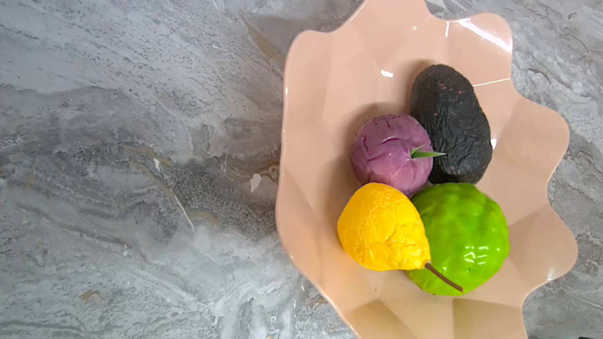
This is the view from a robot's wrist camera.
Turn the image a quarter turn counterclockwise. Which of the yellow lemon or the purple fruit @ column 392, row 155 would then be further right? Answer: the yellow lemon
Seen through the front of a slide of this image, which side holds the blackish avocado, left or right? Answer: right
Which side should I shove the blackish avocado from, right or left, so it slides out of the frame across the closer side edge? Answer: left
